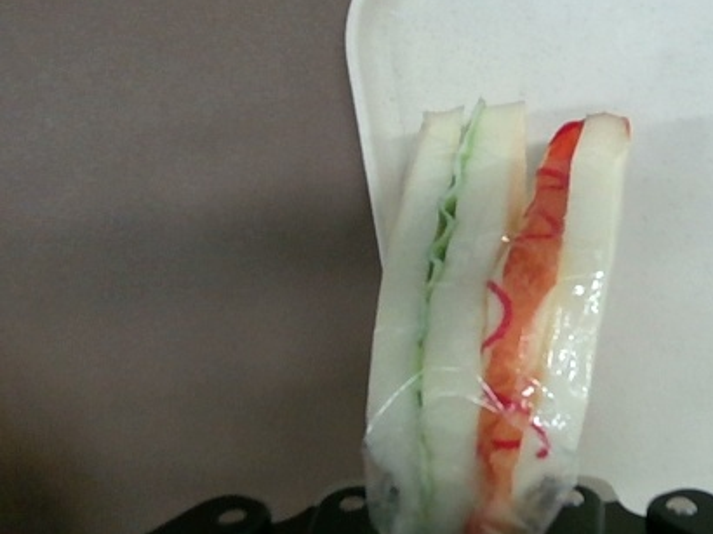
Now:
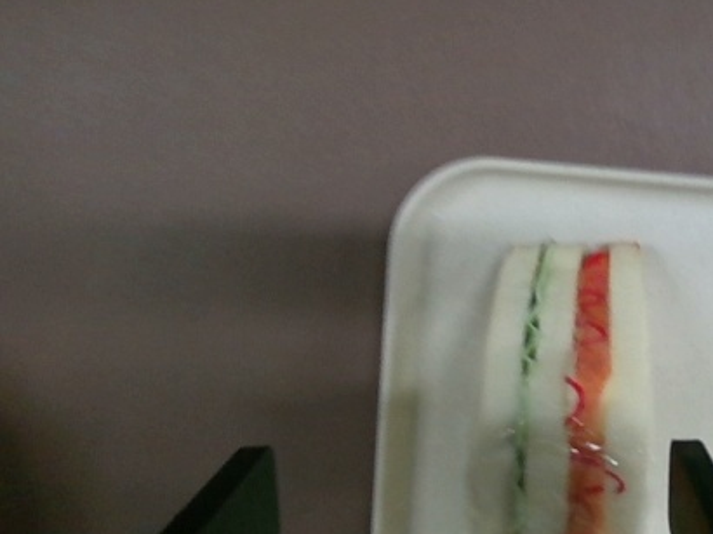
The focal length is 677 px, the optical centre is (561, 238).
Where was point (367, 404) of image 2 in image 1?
[363, 265]
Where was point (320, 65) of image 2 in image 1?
out of view
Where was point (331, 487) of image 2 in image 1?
[346, 368]
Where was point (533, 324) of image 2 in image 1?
moved
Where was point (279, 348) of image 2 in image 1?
[246, 223]
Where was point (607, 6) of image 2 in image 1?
out of view
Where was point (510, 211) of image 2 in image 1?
out of view
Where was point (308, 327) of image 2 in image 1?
[274, 191]
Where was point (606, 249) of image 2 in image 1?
moved
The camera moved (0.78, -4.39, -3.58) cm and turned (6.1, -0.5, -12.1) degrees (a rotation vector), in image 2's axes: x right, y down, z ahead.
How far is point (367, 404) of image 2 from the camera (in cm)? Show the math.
In image 1: (363, 265)
Lens distortion: small
With the camera's turn undone = (363, 265) rotated by (-6.1, 0.5, 12.1) degrees = (359, 295)
Shift in y = 295 - 404 = -109 px
Pixels from centre = 295 - 238 = 57 px
Depth = (focal length · move down - pixels from centre · move ahead) / shift = (677 · (-4.39) - 57 · (-3.58)) / (-109) = (-2972.03 - (-204.06)) / (-109) = -2767.97 / (-109) = 25.4 cm
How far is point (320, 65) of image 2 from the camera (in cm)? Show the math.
In image 1: out of view, so can't triangulate
Depth ≈ 24.4 cm
